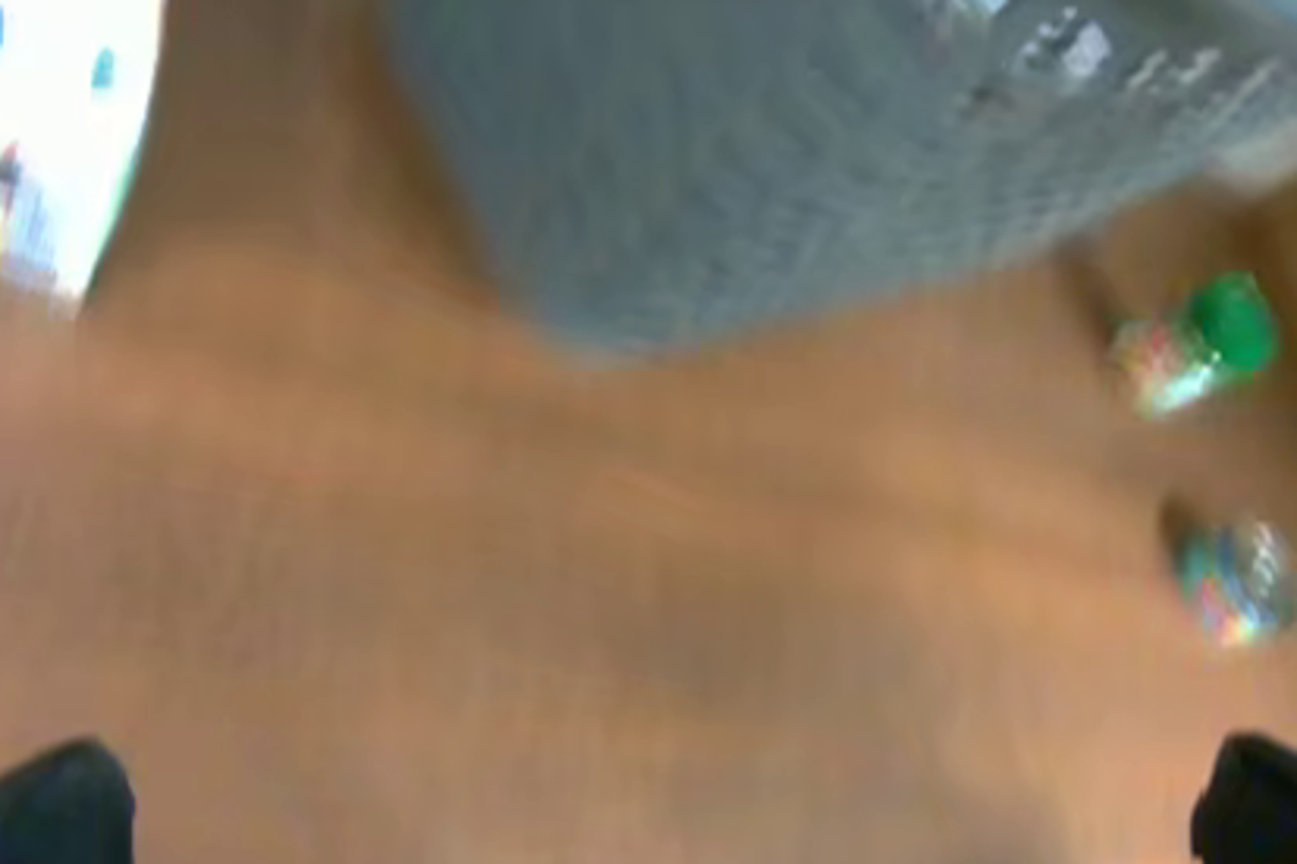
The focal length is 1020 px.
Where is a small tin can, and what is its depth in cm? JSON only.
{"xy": [1242, 585], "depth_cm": 63.9}
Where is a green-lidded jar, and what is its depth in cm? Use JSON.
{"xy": [1191, 353], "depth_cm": 67.2}
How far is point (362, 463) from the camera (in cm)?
35.1
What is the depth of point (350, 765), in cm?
31.1
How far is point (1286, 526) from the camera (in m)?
0.801
